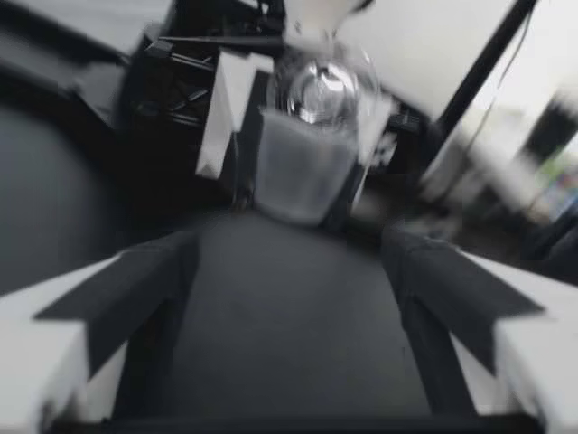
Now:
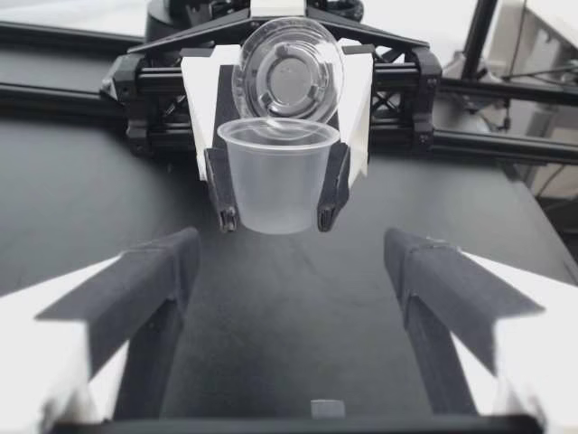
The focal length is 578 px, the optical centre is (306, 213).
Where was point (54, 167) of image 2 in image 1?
[4, 149]
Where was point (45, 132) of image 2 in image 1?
[3, 111]
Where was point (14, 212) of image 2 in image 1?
out of view
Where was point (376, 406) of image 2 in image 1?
out of view
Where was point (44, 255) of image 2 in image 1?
out of view
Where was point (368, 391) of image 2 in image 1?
out of view
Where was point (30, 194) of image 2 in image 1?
out of view
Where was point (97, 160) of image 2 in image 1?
[50, 156]
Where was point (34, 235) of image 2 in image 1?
out of view
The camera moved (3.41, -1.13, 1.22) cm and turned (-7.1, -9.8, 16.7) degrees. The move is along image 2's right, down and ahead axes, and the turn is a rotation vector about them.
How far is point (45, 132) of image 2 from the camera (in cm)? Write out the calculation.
Same point in image 1: (3, 111)
Lens distortion: small
With the camera's turn undone = (3, 111) rotated by (7.1, 9.8, -16.7) degrees = (89, 120)
Parallax in x = 89 - 45 = 44 px
Pixels from centre = 89 - 306 = -217 px
Depth = (focal length * move right - pixels from centre * move ahead) / parallax = (578 * 3.41 - (-217) * 1.22) / 44 = (1970.98 - (-264.74)) / 44 = 2235.72 / 44 = 50.8 cm
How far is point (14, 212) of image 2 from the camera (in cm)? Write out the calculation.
Same point in image 1: out of view, so can't triangulate
Depth by eye ≈ 42.2 cm
